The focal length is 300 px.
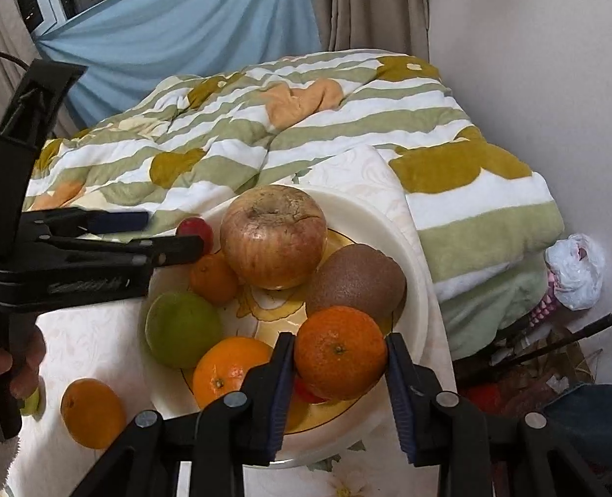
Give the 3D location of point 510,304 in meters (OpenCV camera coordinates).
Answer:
(0.366, 0.098, 0.447)

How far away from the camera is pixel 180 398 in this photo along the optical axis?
170 millimetres

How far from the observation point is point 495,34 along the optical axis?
528mm

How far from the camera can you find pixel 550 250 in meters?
0.462

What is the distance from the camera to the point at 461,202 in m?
0.366

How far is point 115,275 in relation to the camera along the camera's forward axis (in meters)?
0.112

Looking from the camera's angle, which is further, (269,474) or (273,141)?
(273,141)

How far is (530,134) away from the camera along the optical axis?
21.71 inches

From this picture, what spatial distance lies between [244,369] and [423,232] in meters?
0.308

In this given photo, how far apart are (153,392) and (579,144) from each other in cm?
74.9

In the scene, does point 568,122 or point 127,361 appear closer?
point 127,361

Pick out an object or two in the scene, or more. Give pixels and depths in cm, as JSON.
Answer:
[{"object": "white bowl", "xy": [406, 246], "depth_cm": 18.6}, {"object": "mandarin", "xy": [340, 353], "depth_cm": 9.5}]

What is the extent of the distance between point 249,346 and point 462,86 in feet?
3.411

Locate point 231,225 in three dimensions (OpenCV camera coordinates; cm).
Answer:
(-4.6, -1.4, 18.2)

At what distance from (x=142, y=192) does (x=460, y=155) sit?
26.47 inches

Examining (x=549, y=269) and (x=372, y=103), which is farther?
(x=372, y=103)

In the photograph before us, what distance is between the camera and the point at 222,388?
0.459 feet

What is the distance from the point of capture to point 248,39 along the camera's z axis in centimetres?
111.2
